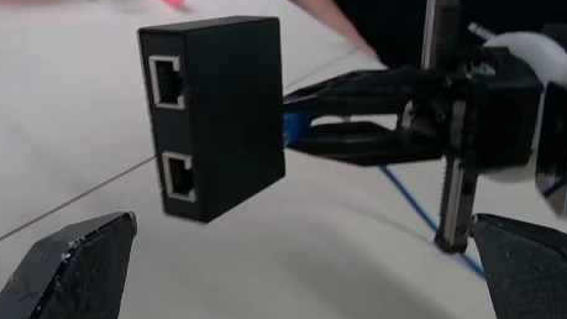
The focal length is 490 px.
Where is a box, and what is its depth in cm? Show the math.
Position in the image: (216, 113)
Edges: (207, 20), (230, 208)
Size in pixels = √((230 - 207)² + (208 - 20)²) = 189 px
True size ≈ 5.6 cm
Distance from the camera = focal length · true size / size in pixels = 490 · 5.6 / 189 = 14.5 cm
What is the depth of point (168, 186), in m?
0.146
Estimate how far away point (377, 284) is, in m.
0.295
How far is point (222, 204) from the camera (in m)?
0.151
